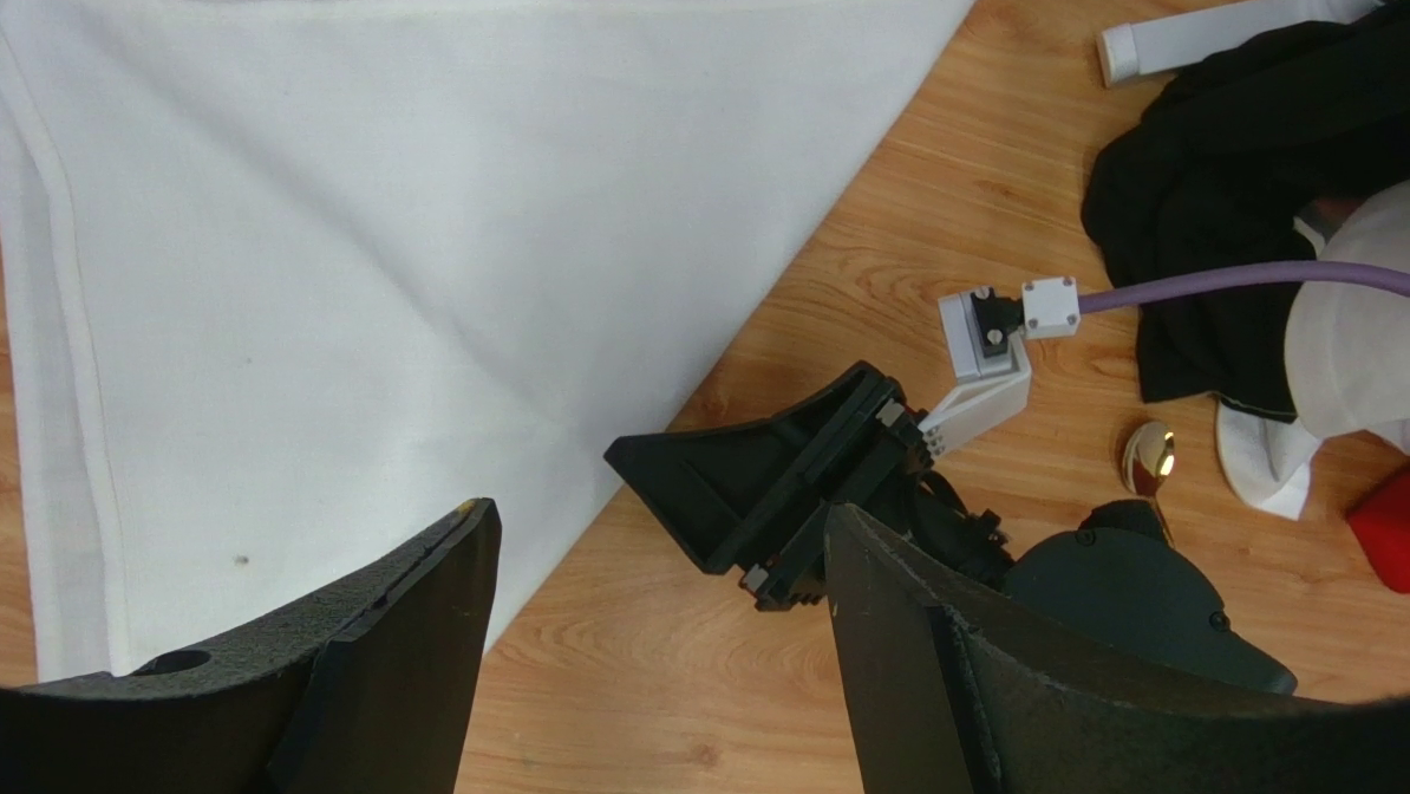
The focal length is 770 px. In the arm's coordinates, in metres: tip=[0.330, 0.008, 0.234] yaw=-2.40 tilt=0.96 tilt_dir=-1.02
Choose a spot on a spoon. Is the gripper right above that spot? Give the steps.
Spoon: pixel (1150, 444)
Going straight down, the gripper lands at: (542, 488)
Offset right in the image ~ 0.354 m
Offset up in the image ~ 0.025 m
Image right, in the arm's axes = (cos(yaw), sin(yaw)) = (cos(-2.40), sin(-2.40)) = (-0.737, -0.675)
Image up, in the arm's axes = (-sin(yaw), cos(yaw)) = (0.675, -0.737)
Move = offset right * image right + offset up * image up = 0.354 * (-0.737, -0.675) + 0.025 * (0.675, -0.737) = (-0.244, -0.257) m
Target = tip + move = (0.330, 0.008) + (-0.244, -0.257) = (0.086, -0.249) m
Length of the move = sqrt((-0.244)**2 + (-0.257)**2) = 0.354 m
Lined up (within 0.02 m)? 0.354 >= 0.02, so no
